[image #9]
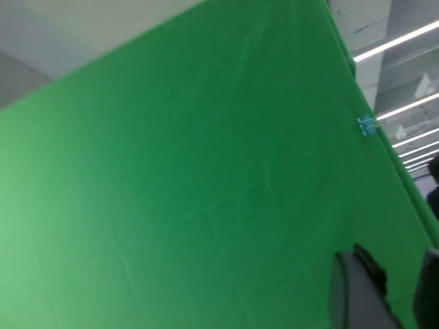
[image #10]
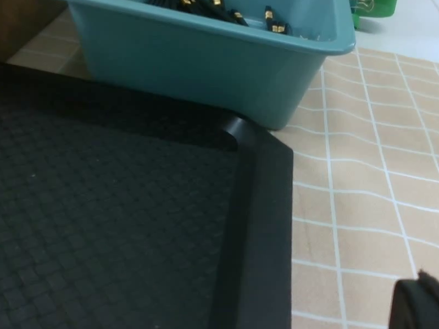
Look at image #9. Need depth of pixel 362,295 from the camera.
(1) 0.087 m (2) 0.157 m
(1) 0.087 m
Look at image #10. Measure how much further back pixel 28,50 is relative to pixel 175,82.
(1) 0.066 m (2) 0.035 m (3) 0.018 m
(1) 0.066 m
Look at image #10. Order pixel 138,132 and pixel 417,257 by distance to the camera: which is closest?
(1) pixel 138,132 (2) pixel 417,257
(2) pixel 417,257
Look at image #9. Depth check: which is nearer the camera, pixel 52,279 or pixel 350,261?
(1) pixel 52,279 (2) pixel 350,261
(2) pixel 350,261
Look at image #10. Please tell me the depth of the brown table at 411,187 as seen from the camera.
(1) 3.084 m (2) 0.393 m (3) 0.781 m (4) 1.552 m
(2) 0.393 m
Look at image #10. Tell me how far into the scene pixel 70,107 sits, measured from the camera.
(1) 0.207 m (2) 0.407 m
(2) 0.407 m
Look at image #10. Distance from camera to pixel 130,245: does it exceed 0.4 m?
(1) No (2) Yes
(1) No
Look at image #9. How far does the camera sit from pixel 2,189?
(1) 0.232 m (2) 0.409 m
(2) 0.409 m
